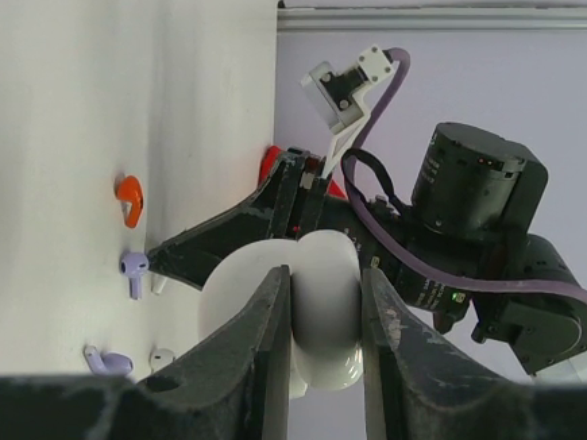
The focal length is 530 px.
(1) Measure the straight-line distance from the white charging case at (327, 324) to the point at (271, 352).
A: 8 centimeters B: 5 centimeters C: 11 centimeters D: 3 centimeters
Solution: B
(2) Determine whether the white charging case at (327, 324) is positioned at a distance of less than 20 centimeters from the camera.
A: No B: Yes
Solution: B
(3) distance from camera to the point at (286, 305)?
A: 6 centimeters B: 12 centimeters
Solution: B
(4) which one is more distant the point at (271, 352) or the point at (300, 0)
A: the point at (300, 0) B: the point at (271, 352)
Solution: A
